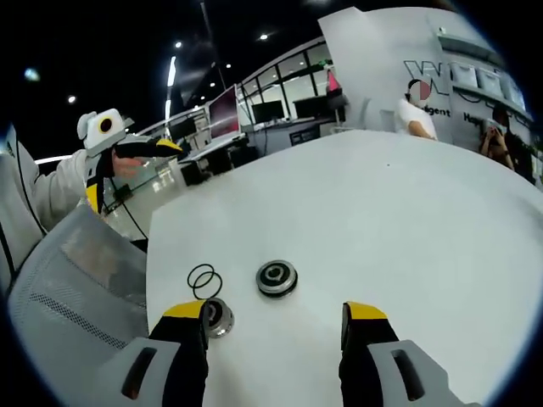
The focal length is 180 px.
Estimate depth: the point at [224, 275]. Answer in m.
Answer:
0.216 m or so.
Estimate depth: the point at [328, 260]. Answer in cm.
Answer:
Approximately 19.7 cm.
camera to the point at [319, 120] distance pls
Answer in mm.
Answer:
Its depth is about 2060 mm.
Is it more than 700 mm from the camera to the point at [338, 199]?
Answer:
no
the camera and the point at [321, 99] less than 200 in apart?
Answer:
yes
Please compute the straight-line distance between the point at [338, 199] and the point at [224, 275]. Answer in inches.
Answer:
Around 8.9 in, point to point.
